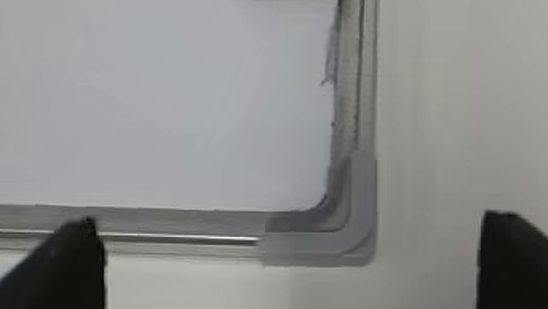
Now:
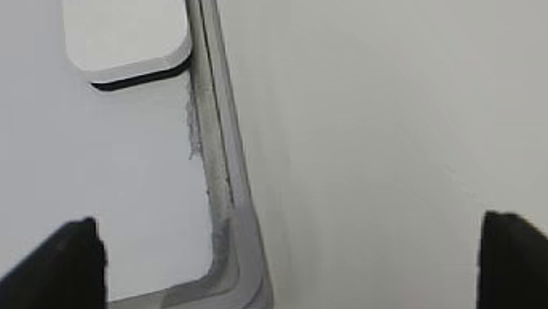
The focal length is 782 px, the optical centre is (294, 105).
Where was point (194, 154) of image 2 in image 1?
[326, 81]
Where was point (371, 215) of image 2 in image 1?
[495, 191]
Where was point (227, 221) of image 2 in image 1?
[347, 159]
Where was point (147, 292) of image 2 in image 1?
[257, 210]
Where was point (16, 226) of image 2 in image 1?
[140, 110]
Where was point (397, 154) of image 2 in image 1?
[537, 134]
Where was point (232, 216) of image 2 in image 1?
[353, 156]
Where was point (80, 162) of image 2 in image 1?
[212, 61]
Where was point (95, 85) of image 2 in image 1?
out of view
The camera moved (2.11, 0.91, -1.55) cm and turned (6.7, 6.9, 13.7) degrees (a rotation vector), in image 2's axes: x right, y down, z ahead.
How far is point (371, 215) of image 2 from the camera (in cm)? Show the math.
Same point in image 1: (495, 191)
Lens distortion: small
Without the rotation = (495, 191) rotated by (-6.7, -6.9, -13.7) degrees = (426, 242)
Disparity in x = 426 - 371 = 55 px
Pixels from centre = 426 - 294 = 132 px
Depth = (focal length · move right - pixels from centre · move ahead) / disparity = (782 · 2.11 - 132 · (-1.55)) / 55 = (1650.02 - (-204.6)) / 55 = 1854.62 / 55 = 33.7 cm
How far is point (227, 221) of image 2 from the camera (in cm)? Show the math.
Same point in image 1: (347, 159)
Lens distortion: small
Without the rotation = (347, 159) rotated by (-6.7, -6.9, -13.7) degrees = (276, 248)
Disparity in x = 276 - 227 = 49 px
Pixels from centre = 276 - 294 = -18 px
Depth = (focal length · move right - pixels from centre · move ahead) / disparity = (782 · 2.11 - (-18) · (-1.55)) / 49 = (1650.02 - 27.9) / 49 = 1622.12 / 49 = 33.1 cm
